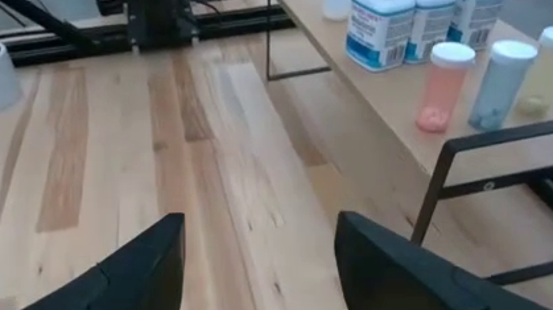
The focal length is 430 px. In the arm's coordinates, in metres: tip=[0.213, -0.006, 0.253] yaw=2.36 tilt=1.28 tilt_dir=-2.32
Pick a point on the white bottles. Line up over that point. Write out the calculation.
White bottles: pixel (415, 3)
Going straight down, the gripper lands: below the picture
Gap right in the picture ~ 0.150 m
Gap up in the picture ~ 0.302 m
Picture right, in the arm's axes = (cos(yaw), sin(yaw)) = (cos(2.36), sin(2.36)) = (-0.710, 0.704)
Picture up, in the arm's axes = (-sin(yaw), cos(yaw)) = (-0.704, -0.710)
Move = gap right * picture right + gap up * picture up = 0.150 * (-0.710, 0.704) + 0.302 * (-0.704, -0.710) = (-0.319, -0.109) m
New position = tip + move = (0.213, -0.006) + (-0.319, -0.109) = (-0.106, -0.115) m
Distance to move = sqrt((-0.319)**2 + (-0.109)**2) = 0.337 m
Already lined up (within 0.02 m)? 0.337 >= 0.02, so no
